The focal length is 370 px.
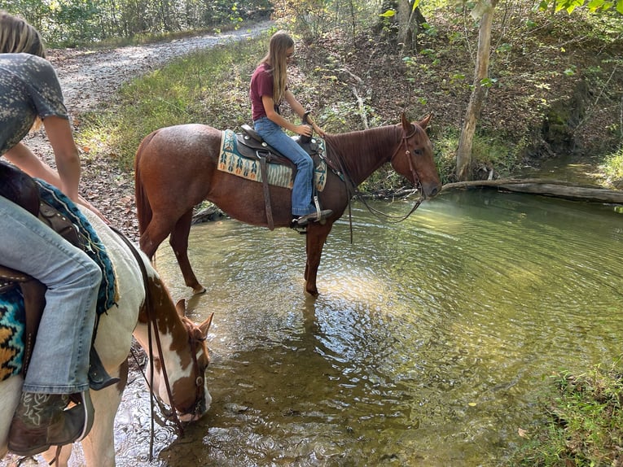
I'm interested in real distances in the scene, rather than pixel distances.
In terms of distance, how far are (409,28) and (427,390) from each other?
42.5ft

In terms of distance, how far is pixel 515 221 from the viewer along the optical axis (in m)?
7.35

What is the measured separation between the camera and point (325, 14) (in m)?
14.1

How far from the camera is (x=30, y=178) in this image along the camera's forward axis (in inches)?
56.5

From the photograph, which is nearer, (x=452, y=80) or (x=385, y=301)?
(x=385, y=301)

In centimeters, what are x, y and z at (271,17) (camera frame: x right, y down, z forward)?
(-162, -878, 1512)

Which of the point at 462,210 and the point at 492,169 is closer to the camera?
the point at 462,210

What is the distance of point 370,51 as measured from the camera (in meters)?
13.3

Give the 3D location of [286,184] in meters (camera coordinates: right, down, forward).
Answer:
(-0.28, -0.55, 4.12)

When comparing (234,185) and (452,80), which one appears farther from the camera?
(452,80)

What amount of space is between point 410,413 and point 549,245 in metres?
4.71

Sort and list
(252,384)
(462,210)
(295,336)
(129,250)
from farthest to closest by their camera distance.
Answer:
1. (462,210)
2. (295,336)
3. (252,384)
4. (129,250)

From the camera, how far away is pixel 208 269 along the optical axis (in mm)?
5111

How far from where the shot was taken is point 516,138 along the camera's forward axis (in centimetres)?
1076

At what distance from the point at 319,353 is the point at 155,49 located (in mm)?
17579

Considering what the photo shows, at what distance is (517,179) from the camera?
8909mm

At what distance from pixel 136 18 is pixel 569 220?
21.5m

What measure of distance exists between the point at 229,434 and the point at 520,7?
14.6m

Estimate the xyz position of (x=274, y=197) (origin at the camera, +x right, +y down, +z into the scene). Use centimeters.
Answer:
(-41, -40, 415)

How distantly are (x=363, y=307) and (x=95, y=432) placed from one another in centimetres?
305

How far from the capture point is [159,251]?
5616mm

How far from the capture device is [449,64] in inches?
497

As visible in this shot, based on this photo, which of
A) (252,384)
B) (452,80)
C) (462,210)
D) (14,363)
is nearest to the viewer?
(14,363)
